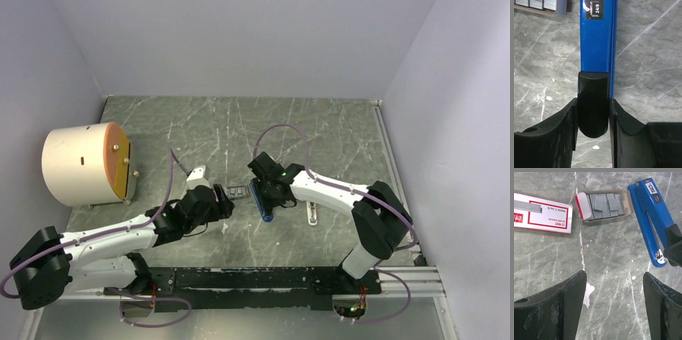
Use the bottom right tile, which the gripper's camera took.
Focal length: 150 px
<question>Work out how far left or right the slim blue stapler at (651, 214) is from the claw. Answer in a sentence.</question>
<answer>My estimate is 53 mm to the right.</answer>
<question>How close are the fingertips to the grey staples at (607, 203), distance-wise? Answer in a sentence.</question>
<answer>I estimate 125 mm.</answer>
<question>70 mm forward along the gripper axis — would that still leave it short of the slim blue stapler at (651, 214)? Reply YES or NO.</question>
<answer>YES</answer>
